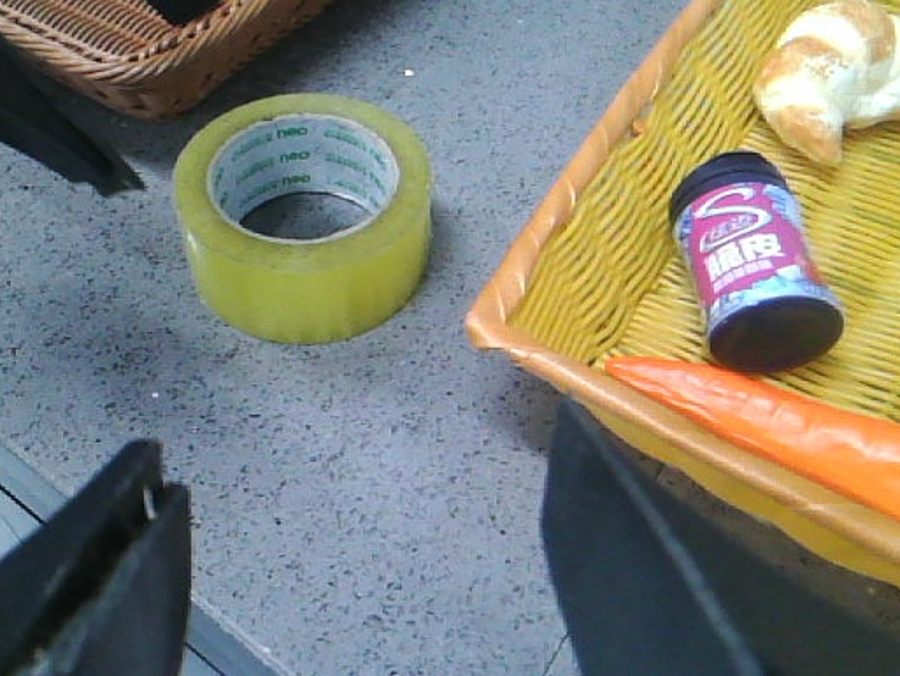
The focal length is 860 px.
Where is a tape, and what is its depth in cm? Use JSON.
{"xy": [335, 287], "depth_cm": 34.4}
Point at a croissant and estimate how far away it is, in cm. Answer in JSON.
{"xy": [834, 72], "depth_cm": 40.3}
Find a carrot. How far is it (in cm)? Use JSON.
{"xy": [853, 453], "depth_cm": 28.4}
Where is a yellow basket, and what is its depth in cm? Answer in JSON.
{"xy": [592, 287], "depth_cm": 34.0}
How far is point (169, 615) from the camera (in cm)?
10.6
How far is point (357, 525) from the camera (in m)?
0.314
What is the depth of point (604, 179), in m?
0.352
